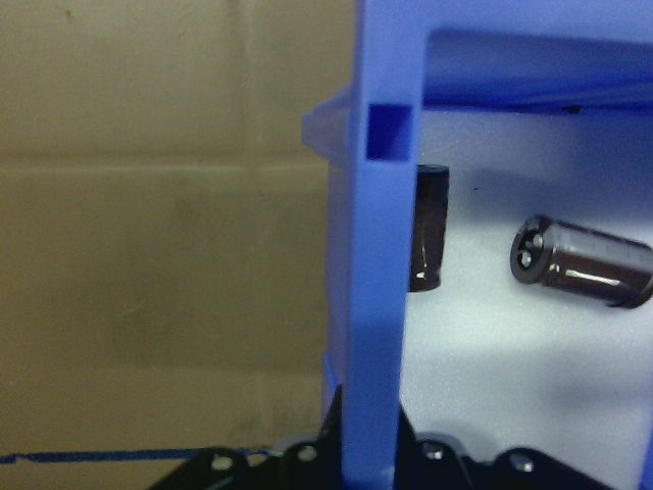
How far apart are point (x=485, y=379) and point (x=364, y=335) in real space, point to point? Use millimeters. 150 mm.
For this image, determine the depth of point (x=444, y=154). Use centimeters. 20.0 cm.
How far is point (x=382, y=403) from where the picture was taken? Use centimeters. 10.5 cm.
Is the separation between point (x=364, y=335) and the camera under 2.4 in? No.
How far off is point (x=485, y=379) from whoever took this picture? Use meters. 0.226 m.
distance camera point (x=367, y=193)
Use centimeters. 9.1 cm.
